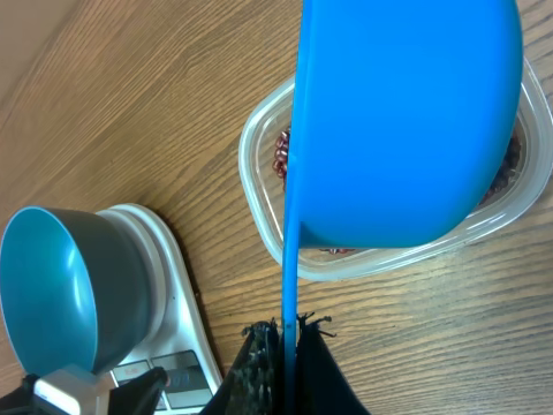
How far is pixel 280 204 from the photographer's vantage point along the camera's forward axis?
240 millimetres

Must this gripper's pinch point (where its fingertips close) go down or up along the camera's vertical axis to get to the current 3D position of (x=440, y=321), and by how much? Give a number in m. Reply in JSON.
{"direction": "down", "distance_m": 0.042}

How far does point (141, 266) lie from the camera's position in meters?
0.345

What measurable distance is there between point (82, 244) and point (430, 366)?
0.894 ft

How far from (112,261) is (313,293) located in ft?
0.551

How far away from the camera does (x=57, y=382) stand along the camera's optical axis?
24.8cm

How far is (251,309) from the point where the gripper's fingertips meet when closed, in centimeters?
24.7

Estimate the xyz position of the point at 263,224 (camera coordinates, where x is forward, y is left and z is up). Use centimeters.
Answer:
(23.1, 0.8, -1.0)

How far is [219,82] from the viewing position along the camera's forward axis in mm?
338

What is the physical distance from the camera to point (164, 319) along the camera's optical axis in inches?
14.41

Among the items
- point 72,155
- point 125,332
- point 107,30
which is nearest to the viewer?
point 125,332

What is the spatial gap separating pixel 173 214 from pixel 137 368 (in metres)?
0.168

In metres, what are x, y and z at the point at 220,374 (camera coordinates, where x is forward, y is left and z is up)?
(0.353, 0.052, -0.156)

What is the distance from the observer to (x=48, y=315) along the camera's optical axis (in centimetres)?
39.8

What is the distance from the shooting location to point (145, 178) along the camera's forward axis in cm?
40.3

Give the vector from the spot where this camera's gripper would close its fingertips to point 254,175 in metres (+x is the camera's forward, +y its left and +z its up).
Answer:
(0.141, 0.018, 0.054)

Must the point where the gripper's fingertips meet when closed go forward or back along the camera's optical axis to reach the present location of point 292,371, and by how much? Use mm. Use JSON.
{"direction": "back", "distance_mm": 22}

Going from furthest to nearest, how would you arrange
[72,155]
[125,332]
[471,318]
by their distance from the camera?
[72,155]
[125,332]
[471,318]

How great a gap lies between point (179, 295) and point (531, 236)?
28.7 centimetres

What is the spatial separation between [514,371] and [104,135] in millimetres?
447

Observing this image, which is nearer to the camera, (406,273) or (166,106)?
(406,273)

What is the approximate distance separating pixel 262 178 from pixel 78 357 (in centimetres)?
28.9

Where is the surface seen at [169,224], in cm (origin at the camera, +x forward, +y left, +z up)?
(38.5, 10.8, -1.7)

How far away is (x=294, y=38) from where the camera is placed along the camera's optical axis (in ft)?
0.960

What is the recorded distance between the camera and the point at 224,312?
35.3cm

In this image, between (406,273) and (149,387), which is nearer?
(406,273)
